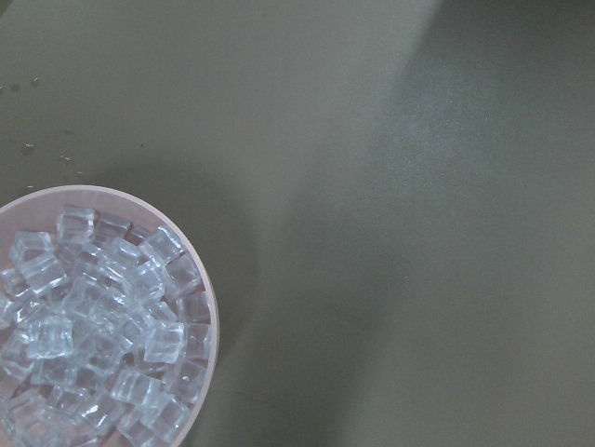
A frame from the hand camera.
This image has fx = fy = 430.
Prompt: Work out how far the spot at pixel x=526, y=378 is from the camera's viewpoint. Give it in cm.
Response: 33.4

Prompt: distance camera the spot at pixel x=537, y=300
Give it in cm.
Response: 34.4

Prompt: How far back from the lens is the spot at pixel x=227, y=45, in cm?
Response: 41.1

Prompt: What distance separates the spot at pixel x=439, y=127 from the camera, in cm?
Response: 37.9

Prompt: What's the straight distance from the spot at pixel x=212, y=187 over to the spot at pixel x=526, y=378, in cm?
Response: 30.1

